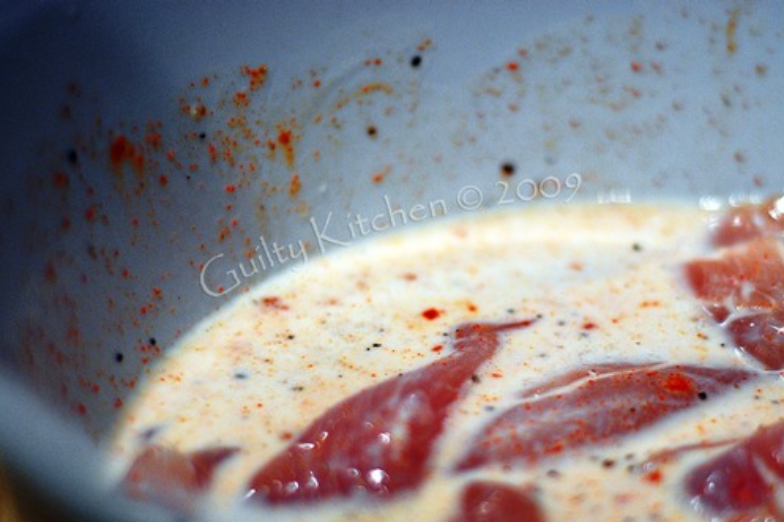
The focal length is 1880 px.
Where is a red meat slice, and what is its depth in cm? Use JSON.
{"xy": [595, 410], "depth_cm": 39.7}
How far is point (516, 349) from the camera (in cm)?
42.4
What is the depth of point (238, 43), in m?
0.426
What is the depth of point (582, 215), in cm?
48.0
